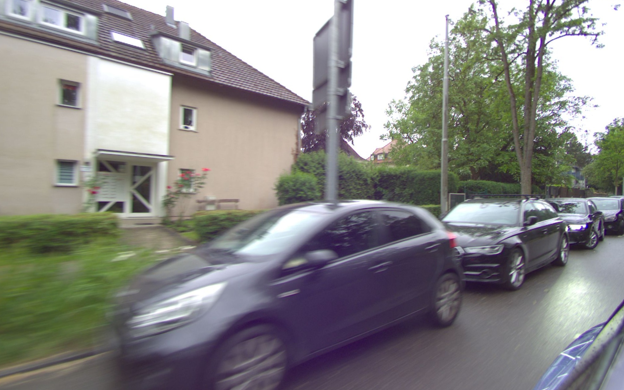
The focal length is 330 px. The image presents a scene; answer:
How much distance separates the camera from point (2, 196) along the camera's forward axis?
10087mm

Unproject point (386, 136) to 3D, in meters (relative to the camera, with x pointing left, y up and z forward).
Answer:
(-9.91, 7.50, 43.18)

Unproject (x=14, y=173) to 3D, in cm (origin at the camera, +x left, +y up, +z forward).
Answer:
(944, 66, 1025)

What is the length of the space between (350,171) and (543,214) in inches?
484

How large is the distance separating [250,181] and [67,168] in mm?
7354

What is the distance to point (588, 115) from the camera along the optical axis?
76.0ft

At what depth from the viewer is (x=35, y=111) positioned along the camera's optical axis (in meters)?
10.5

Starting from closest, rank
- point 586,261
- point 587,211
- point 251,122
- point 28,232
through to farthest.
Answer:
point 28,232 → point 586,261 → point 587,211 → point 251,122

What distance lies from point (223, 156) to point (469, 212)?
1112 centimetres

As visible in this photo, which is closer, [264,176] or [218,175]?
[218,175]

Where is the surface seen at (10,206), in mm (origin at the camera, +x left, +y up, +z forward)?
(9517, -334, 10203)

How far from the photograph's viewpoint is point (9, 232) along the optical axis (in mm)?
6301

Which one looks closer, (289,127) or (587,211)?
(587,211)

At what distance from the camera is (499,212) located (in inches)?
324

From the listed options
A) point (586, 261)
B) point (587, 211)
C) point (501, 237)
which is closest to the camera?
point (501, 237)

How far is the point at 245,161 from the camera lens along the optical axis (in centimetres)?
1597

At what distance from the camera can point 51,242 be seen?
670cm

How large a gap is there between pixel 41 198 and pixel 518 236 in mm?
13431

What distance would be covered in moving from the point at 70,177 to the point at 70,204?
94 centimetres

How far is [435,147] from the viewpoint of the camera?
84.6ft

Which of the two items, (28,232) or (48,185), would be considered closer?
(28,232)

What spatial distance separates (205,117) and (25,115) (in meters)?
6.22

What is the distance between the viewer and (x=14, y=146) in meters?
10.2
